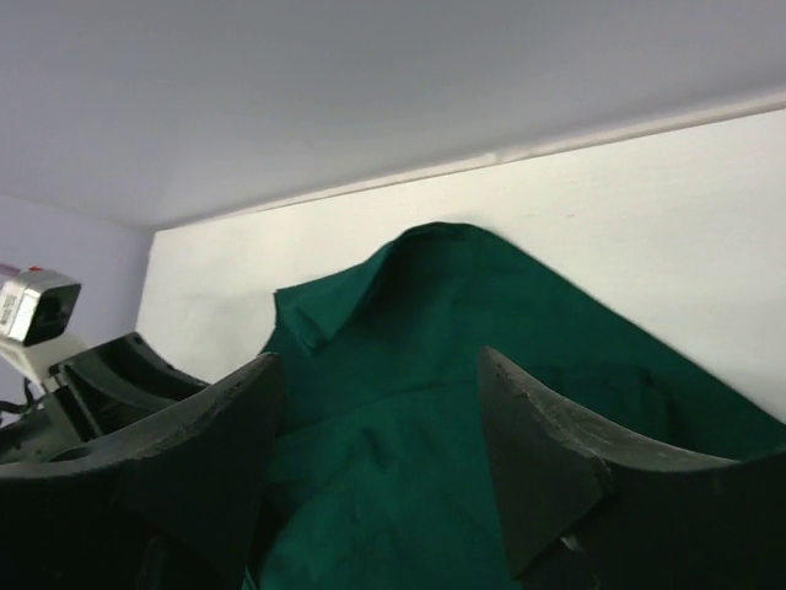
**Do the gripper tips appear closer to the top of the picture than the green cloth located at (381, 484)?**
Yes.

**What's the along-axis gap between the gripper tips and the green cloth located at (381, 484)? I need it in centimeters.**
Close to 2.2 cm.

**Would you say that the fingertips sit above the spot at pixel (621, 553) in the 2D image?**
Yes.

